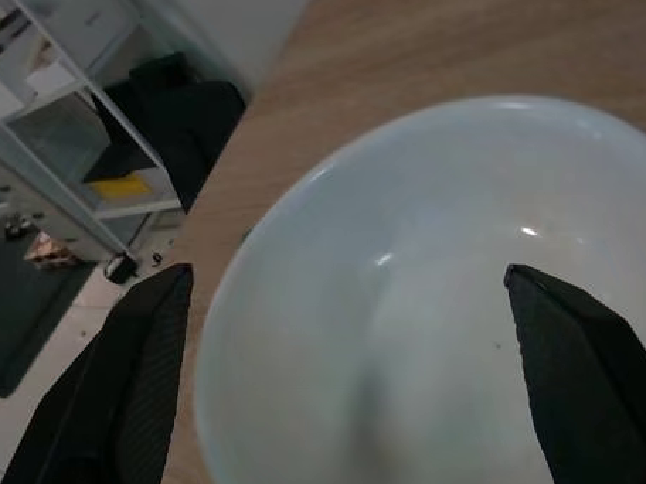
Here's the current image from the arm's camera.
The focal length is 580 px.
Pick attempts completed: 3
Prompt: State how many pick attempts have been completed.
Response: 3 pick attempts have been completed.

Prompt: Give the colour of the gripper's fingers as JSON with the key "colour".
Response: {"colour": "black"}

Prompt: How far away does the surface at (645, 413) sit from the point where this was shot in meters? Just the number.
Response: 0.072

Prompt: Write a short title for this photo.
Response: White bowl on a wooden table

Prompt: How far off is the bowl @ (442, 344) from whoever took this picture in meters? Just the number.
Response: 0.179

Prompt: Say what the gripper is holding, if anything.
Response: Nothing, its jaws are open

